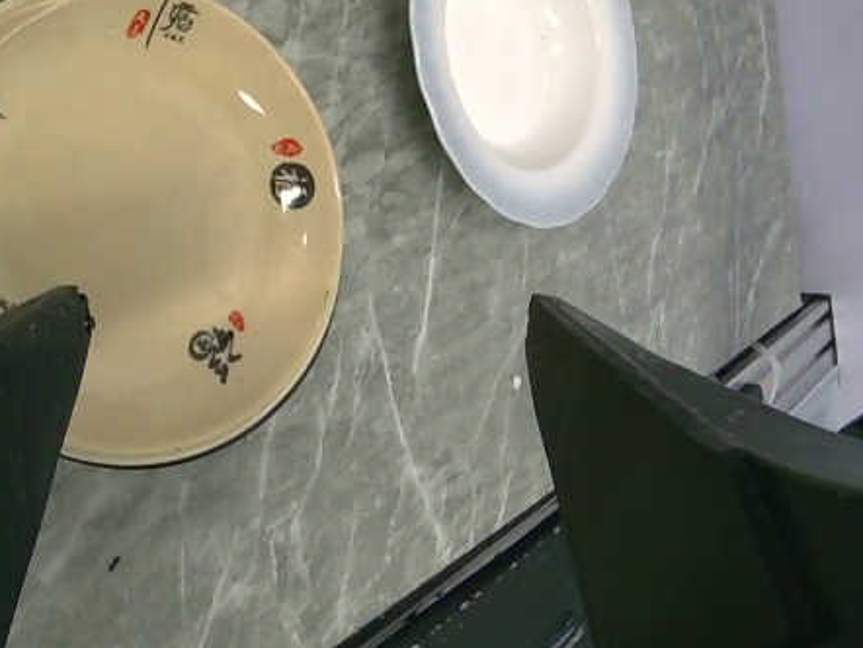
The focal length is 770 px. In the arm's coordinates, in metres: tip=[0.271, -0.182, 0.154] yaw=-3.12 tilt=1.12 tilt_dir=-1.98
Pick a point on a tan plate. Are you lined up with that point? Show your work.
Tan plate: at (110, 139)
Going straight down, the gripper lands at: (45, 293)
Error right in the image: about 0.011 m
Error up in the image: about 0.052 m
Image right, in the arm's axes = (cos(yaw), sin(yaw)) = (cos(-3.12), sin(-3.12)) = (-1.000, -0.022)
Image up, in the arm's axes = (-sin(yaw), cos(yaw)) = (0.022, -1.000)
Move = error right * image right + error up * image up = 0.011 * (-1.000, -0.022) + 0.052 * (0.022, -1.000) = (-0.010, -0.052) m
Goal = tip + move = (0.271, -0.182) + (-0.010, -0.052) = (0.261, -0.234) m
Distance to move = sqrt((-0.010)^2 + (-0.052)^2) = 0.053 m
Lined up (within 0.02 m)? 0.053 >= 0.02, so no
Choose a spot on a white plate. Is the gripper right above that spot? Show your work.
White plate: at (522, 18)
Going straight down, the gripper lands at: (45, 293)
Error right in the image: about 0.244 m
Error up in the image: about 0.148 m
Image right, in the arm's axes = (cos(yaw), sin(yaw)) = (cos(-3.12), sin(-3.12)) = (-1.000, -0.022)
Image up, in the arm's axes = (-sin(yaw), cos(yaw)) = (0.022, -1.000)
Move = error right * image right + error up * image up = 0.244 * (-1.000, -0.022) + 0.148 * (0.022, -1.000) = (-0.241, -0.153) m
Goal = tip + move = (0.271, -0.182) + (-0.241, -0.153) = (0.030, -0.335) m
Distance to move = sqrt((-0.241)^2 + (-0.153)^2) = 0.285 m
Lined up (within 0.02 m)? 0.285 >= 0.02, so no
